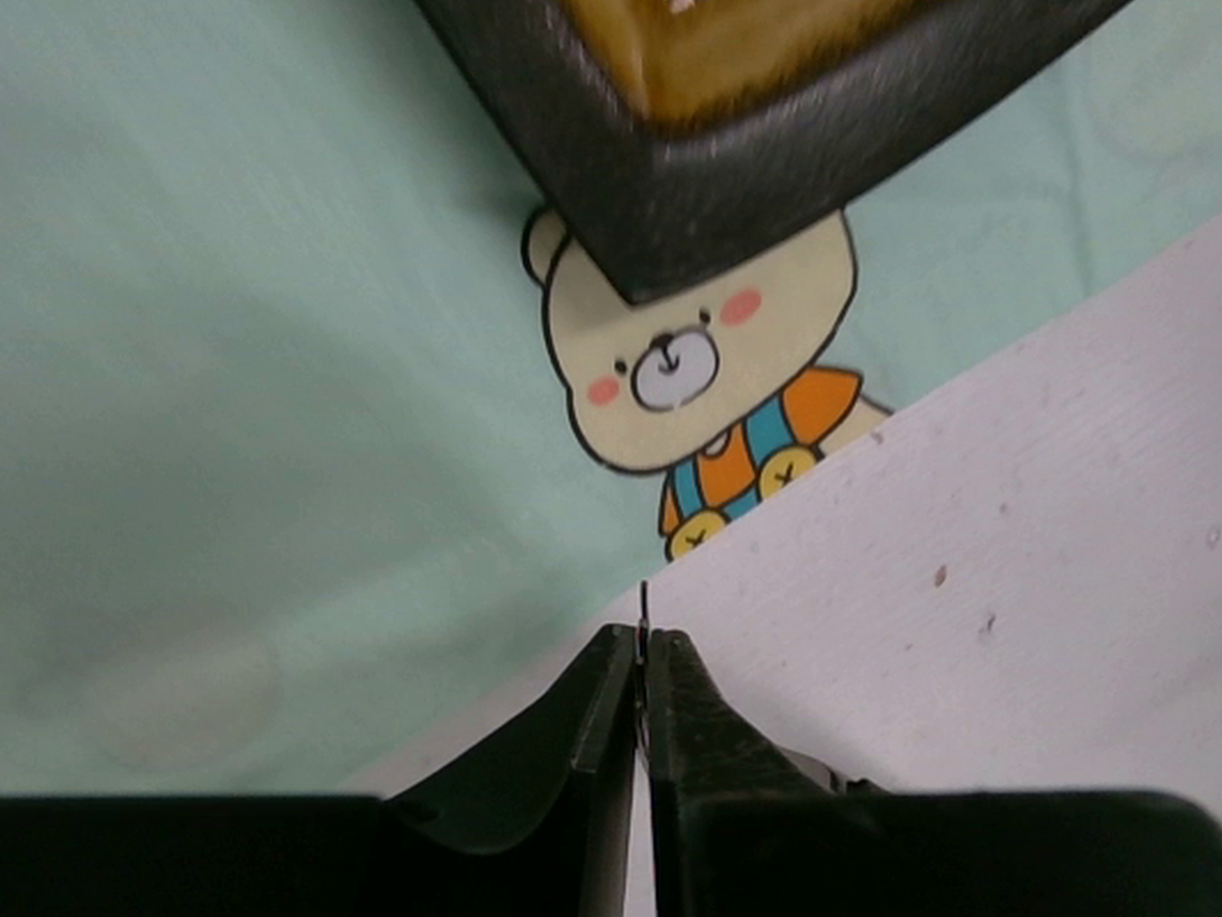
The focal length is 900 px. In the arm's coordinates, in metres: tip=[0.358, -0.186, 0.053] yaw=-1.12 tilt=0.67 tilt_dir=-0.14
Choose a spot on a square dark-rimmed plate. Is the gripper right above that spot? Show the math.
Square dark-rimmed plate: at (686, 138)
Spot straight below the gripper: (565, 562)
Offset right in the picture ≈ 0.017 m
Offset up in the picture ≈ 0.079 m
Picture right, in the arm's axes = (cos(yaw), sin(yaw)) = (cos(-1.12), sin(-1.12)) = (0.436, -0.900)
Picture up, in the arm's axes = (-sin(yaw), cos(yaw)) = (0.900, 0.436)
Move = offset right · picture right + offset up · picture up = 0.017 · (0.436, -0.900) + 0.079 · (0.900, 0.436) = (0.079, 0.019) m
New position = tip + move = (0.358, -0.186) + (0.079, 0.019) = (0.437, -0.167) m
Distance to move = √(0.079² + 0.019²) = 0.081 m
Lined up (within 0.02 m)? 0.081 ≥ 0.02, so no
